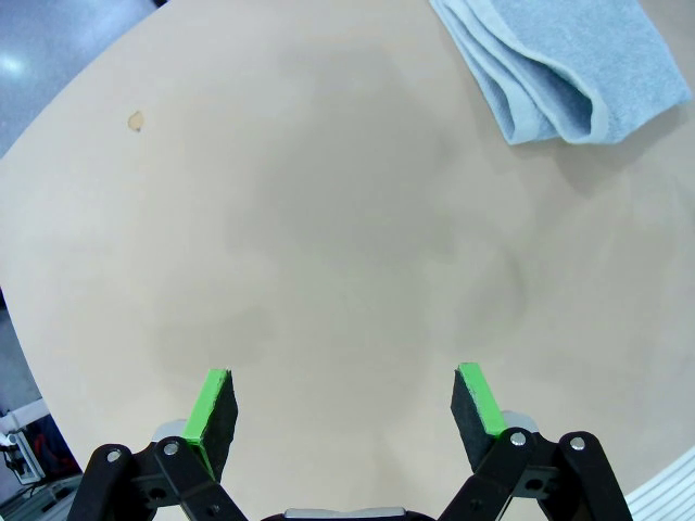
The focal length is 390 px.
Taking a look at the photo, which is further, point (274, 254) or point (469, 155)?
point (274, 254)

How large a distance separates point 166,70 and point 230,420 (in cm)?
29.1

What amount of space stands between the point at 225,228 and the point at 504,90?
8.91 inches

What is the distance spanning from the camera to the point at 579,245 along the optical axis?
0.814 feet

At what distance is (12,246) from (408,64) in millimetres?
427

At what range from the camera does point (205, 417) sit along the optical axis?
4.15 inches

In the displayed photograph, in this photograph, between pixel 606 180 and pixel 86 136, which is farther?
pixel 86 136

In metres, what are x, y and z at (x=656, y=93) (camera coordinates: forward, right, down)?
(0.228, 0.255, -0.142)

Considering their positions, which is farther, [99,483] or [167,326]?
[167,326]

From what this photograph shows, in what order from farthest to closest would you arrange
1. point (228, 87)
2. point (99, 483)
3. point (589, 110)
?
point (228, 87) → point (589, 110) → point (99, 483)

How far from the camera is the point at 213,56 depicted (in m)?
0.27

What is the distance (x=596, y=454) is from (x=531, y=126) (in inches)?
9.13

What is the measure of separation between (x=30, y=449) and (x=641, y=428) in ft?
6.82

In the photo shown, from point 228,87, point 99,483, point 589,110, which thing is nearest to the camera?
point 99,483

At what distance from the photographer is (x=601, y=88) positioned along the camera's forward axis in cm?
23.7

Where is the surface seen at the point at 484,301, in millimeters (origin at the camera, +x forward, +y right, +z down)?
(259, 95, 24)

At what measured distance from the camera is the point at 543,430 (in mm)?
258

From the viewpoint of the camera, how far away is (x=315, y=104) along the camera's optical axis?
0.874 feet

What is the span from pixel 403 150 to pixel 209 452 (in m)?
0.22

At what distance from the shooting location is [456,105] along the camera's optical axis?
0.25 m

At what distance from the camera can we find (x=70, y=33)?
4.083 ft

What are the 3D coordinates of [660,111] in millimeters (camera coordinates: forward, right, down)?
(217, 243, -120)

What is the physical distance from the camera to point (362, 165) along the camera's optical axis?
26.5 cm
